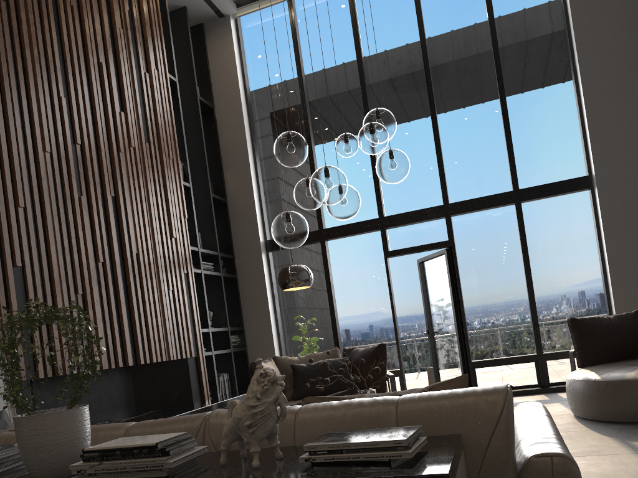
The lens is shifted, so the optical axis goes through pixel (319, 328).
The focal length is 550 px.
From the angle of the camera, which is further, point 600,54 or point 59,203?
point 600,54

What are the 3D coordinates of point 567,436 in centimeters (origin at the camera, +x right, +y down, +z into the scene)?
(194, 85, 425)

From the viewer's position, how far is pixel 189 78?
7.41 metres

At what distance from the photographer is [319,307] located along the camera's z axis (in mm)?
7694

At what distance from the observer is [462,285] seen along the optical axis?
23.2 ft

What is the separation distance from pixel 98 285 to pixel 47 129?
133 cm

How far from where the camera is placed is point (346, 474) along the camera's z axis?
1.24 meters

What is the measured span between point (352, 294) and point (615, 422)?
151 inches

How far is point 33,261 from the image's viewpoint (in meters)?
4.14

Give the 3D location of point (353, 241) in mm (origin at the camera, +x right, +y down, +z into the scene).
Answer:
(477, -1194, 7520)

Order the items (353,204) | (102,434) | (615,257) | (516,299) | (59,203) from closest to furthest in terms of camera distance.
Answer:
(102,434)
(353,204)
(59,203)
(615,257)
(516,299)

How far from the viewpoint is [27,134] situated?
4.25 metres

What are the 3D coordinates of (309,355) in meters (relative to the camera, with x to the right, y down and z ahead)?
(-0.10, 0.31, 6.11)

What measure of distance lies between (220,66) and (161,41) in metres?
1.54

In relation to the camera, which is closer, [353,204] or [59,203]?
[353,204]

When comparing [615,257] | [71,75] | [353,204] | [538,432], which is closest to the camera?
[538,432]

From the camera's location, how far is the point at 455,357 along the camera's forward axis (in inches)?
288

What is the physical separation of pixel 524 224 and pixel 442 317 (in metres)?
1.60

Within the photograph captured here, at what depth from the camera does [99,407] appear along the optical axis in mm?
5241

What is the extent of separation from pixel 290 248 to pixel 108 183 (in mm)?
2567

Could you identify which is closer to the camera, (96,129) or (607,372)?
(607,372)

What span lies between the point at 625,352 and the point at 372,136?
365cm

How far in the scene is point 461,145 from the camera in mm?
7046
